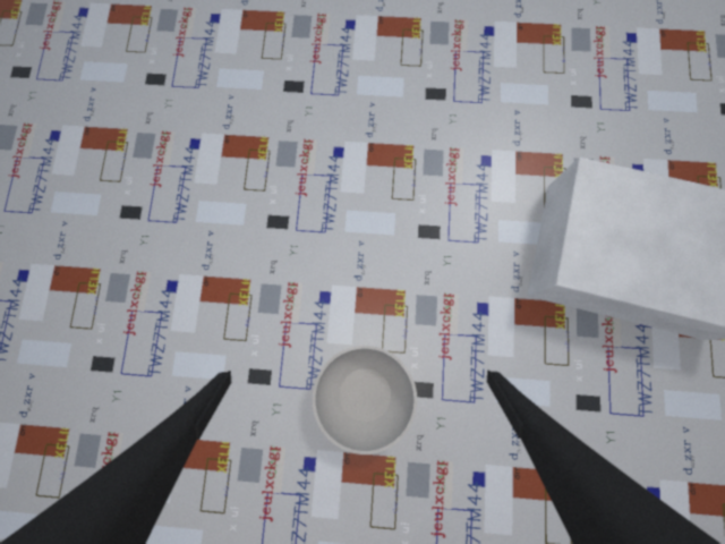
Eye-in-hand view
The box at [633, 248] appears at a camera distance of 38.6 cm.
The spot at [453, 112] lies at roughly 49.7 cm from the camera.
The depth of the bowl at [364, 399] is 43.5 cm.
